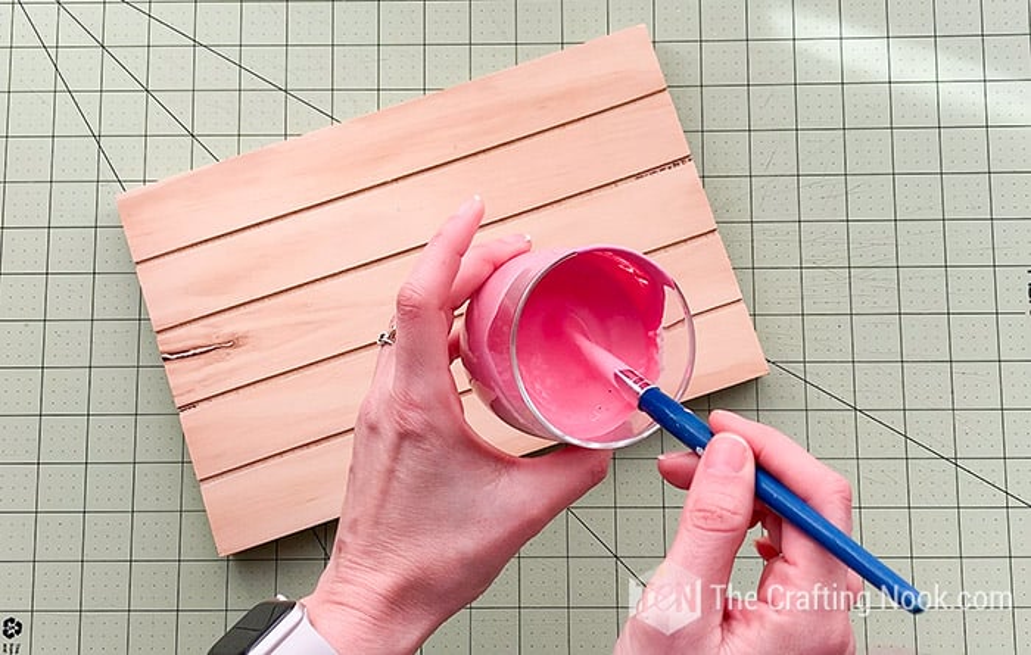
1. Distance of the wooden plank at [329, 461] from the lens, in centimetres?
83
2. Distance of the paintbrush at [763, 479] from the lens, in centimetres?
59
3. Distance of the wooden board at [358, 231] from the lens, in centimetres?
84
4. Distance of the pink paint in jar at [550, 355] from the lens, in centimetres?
63
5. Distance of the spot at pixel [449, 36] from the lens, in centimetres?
88
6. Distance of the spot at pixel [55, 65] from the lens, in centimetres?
89
